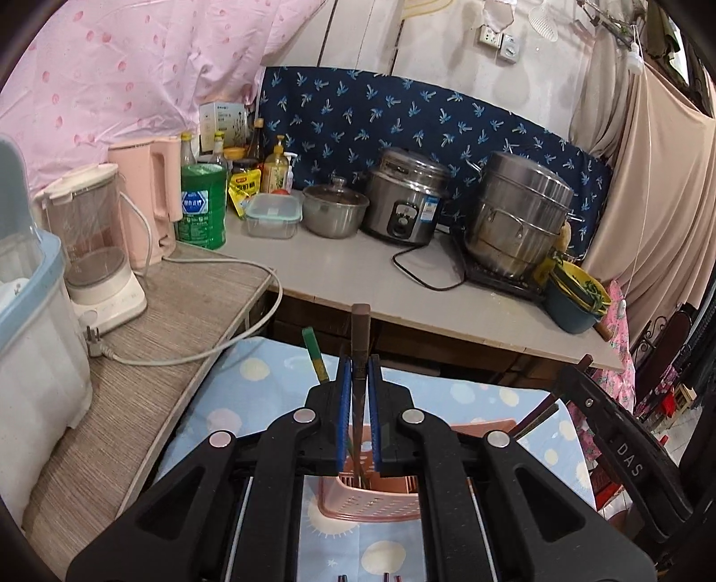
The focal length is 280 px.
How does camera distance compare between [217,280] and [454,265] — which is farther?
[454,265]

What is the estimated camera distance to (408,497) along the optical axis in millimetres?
167

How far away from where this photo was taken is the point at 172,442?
25.4 centimetres

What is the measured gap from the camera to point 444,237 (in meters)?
0.981

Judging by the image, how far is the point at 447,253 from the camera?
0.858m

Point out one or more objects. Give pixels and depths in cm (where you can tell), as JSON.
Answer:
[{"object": "blender", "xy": [96, 251]}, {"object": "pink perforated basket", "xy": [371, 497], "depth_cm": 17.2}, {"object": "rice cooker", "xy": [405, 202], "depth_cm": 70.7}, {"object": "counter", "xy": [359, 277], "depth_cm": 60.8}, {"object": "green chopstick", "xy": [316, 359]}, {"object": "brown chopstick", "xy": [360, 330]}]

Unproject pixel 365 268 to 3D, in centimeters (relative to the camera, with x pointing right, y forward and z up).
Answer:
(1.6, 64.9, 5.2)

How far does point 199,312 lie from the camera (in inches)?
14.72

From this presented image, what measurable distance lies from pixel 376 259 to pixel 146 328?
21.41 inches

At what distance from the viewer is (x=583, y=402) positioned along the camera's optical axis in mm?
119

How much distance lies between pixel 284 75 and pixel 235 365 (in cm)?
98.9

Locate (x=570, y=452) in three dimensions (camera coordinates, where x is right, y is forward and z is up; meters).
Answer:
(0.394, 0.331, -0.303)

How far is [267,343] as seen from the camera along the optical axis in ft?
1.464

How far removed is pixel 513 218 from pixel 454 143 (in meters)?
0.415

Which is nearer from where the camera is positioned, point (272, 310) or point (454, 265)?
point (272, 310)

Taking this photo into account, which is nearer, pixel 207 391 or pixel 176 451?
pixel 176 451

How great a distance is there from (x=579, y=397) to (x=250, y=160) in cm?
90.5

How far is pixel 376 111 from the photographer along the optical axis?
2.671 feet
